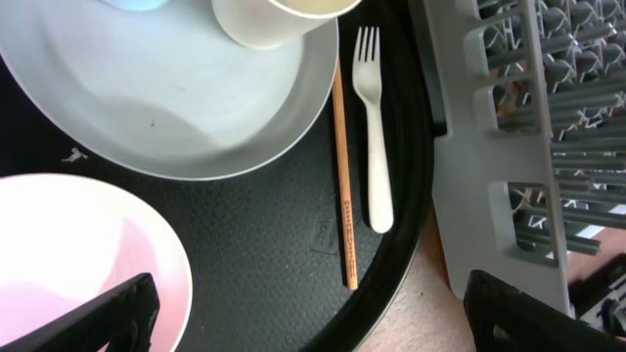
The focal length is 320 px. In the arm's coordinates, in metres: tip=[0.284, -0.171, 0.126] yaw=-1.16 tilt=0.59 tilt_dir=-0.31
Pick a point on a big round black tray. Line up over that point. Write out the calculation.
Big round black tray: pixel (255, 221)
Going straight down, the gripper lands at: (233, 220)
Offset right in the image ≈ 0.015 m
Offset up in the image ≈ -0.002 m
Image right, in the arm's axes = (cos(yaw), sin(yaw)) = (cos(-1.16), sin(-1.16)) = (0.399, -0.917)
Image up, in the arm's axes = (-sin(yaw), cos(yaw)) = (0.917, 0.399)
Move = offset right × image right + offset up × image up = 0.015 × (0.399, -0.917) + (-0.002) × (0.917, 0.399) = (0.004, -0.015) m
Goal = tip + move = (0.284, -0.171) + (0.004, -0.015) = (0.288, -0.186) m
Length of the move = √(0.004² + (-0.015)²) = 0.016 m
Lined up before moving (within 0.02 m)? 0.016 < 0.02, so yes
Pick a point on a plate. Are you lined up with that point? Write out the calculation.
Plate: pixel (188, 106)
Going straight down, the gripper lands at: (233, 220)
Offset right in the image ≈ -0.029 m
Offset up in the image ≈ 0.075 m
Image right, in the arm's axes = (cos(yaw), sin(yaw)) = (cos(-1.16), sin(-1.16)) = (0.399, -0.917)
Image up, in the arm's axes = (-sin(yaw), cos(yaw)) = (0.917, 0.399)
Move = offset right × image right + offset up × image up = -0.029 × (0.399, -0.917) + 0.075 × (0.917, 0.399) = (0.057, 0.057) m
Goal = tip + move = (0.284, -0.171) + (0.057, 0.057) = (0.341, -0.114) m
Length of the move = √(0.057² + 0.057²) = 0.081 m
Lined up (within 0.02 m)? 0.081 ≥ 0.02, so no
